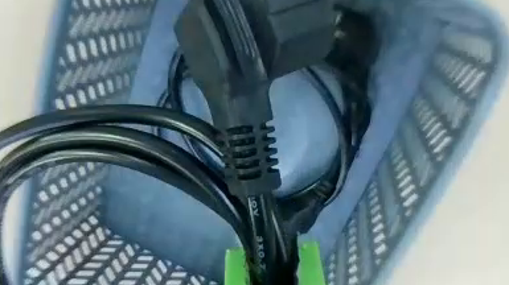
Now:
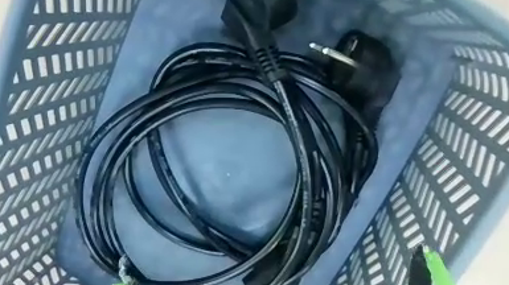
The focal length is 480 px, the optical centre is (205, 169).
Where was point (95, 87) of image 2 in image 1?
[128, 66]
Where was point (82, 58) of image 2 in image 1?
[115, 42]
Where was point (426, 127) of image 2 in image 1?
[418, 82]
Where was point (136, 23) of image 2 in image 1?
[159, 8]
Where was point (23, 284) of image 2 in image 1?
[72, 241]
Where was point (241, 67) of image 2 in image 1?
hidden
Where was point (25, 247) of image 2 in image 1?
[74, 207]
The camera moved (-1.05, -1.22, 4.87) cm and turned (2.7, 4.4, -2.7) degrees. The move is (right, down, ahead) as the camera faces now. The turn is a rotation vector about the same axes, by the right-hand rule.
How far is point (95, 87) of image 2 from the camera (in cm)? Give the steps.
Same point in image 1: (128, 66)
Lens distortion: small
With the camera's turn undone = (128, 66) rotated by (-2.7, -4.4, 2.7) degrees = (95, 84)
Parallax in y = 84 − 87 = -3 px, too small to triangulate
Estimated depth ≈ 30.5 cm
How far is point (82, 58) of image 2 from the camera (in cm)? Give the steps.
Same point in image 1: (115, 42)
Lens distortion: too large to triangulate
Estimated depth ≈ 27.0 cm
